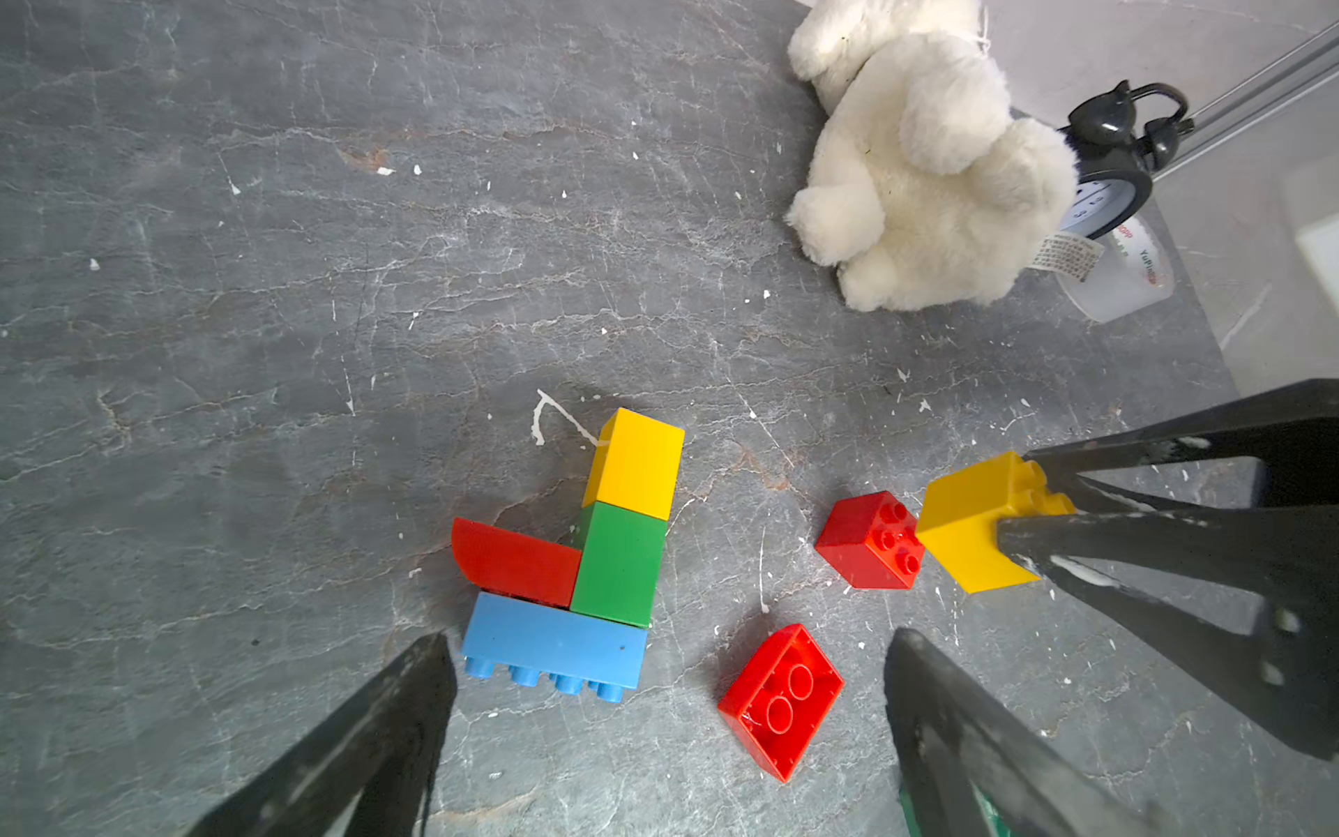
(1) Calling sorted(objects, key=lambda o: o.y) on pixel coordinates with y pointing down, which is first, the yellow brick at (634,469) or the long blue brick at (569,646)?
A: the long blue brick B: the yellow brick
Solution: B: the yellow brick
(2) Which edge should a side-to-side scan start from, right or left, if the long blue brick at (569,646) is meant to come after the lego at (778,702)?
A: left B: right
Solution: B: right
